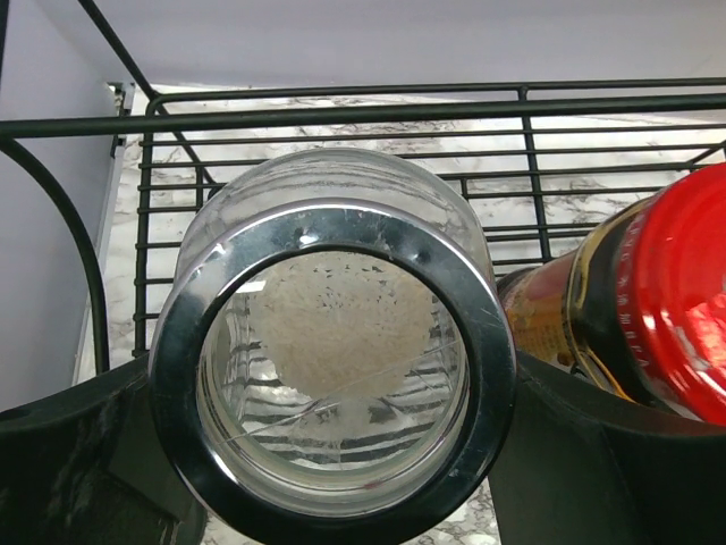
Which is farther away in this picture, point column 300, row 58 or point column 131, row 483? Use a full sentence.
For point column 300, row 58 versus point column 131, row 483, the deeper object is point column 300, row 58.
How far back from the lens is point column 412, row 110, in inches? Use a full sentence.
Point column 412, row 110 appears at a camera distance of 5.3 inches.
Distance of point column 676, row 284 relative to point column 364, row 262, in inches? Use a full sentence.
The estimated distance from point column 676, row 284 to point column 364, row 262 is 2.6 inches.
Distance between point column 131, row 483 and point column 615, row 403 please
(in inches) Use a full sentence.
The Euclidean distance from point column 131, row 483 to point column 615, row 403 measures 3.7 inches.
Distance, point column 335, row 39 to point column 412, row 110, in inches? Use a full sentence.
The segment joining point column 335, row 39 and point column 412, row 110 has a length of 10.3 inches.
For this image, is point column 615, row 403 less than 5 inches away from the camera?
yes
